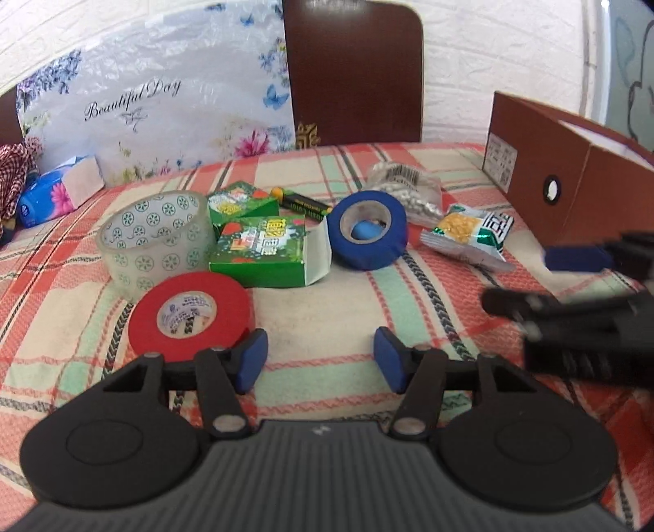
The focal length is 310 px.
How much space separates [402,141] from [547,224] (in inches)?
11.64

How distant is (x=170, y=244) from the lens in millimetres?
169

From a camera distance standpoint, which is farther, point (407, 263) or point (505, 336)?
point (407, 263)

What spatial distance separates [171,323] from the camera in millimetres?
147

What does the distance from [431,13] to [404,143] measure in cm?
24.4

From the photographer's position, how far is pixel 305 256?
0.607 ft

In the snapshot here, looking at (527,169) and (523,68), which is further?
(523,68)

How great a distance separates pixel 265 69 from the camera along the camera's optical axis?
356mm

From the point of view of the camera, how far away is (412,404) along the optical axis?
6.7cm

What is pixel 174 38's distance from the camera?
0.986ft

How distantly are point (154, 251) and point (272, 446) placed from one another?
0.15 meters

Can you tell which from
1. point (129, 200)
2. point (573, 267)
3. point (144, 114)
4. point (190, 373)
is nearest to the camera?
point (190, 373)

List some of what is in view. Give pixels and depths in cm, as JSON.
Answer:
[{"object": "red tape roll", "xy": [190, 313], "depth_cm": 15.4}]

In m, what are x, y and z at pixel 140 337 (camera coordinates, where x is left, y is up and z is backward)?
(0.094, -0.039, -0.139)

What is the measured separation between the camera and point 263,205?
0.812 feet

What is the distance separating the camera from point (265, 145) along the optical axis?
420 mm

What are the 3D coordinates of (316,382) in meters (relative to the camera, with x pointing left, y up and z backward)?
(0.001, -0.056, -0.138)

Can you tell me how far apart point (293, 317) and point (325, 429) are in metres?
0.11
